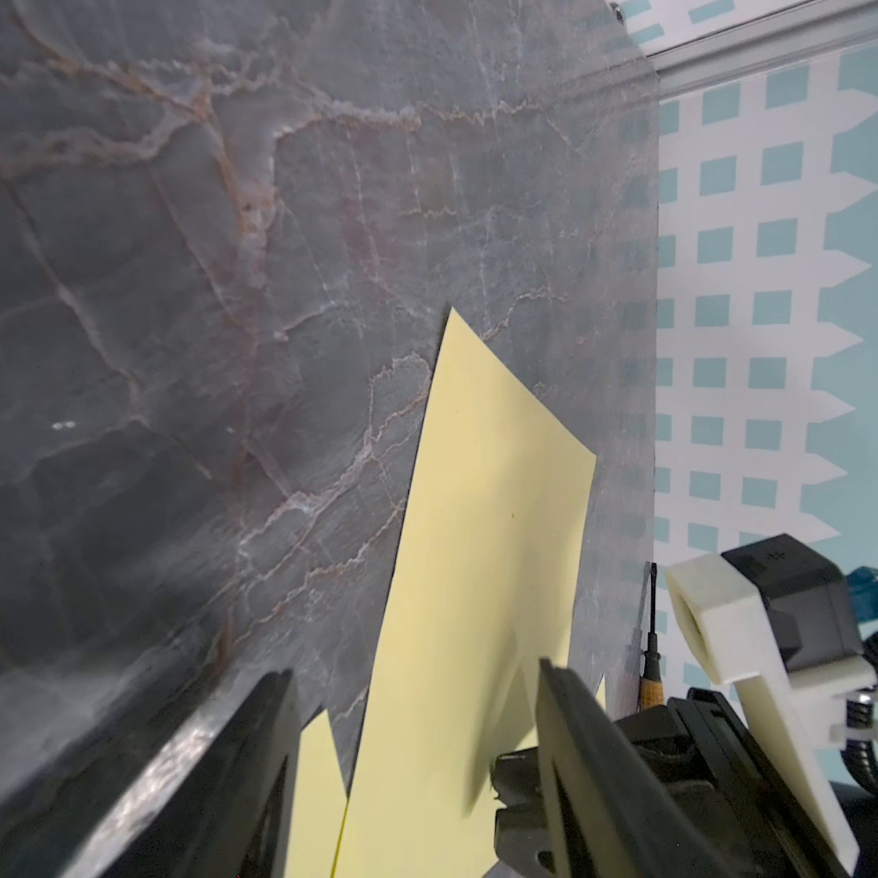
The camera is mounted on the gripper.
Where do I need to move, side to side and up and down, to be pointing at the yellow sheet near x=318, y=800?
Left 2.3 cm, down 4.5 cm

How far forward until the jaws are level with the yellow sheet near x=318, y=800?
Roughly 0.7 cm

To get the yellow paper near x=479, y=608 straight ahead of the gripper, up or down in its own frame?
Down

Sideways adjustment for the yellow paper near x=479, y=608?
Right 2.7 cm

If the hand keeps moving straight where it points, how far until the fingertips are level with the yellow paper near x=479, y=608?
Roughly 7.7 cm

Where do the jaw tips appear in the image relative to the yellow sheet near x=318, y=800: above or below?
Above

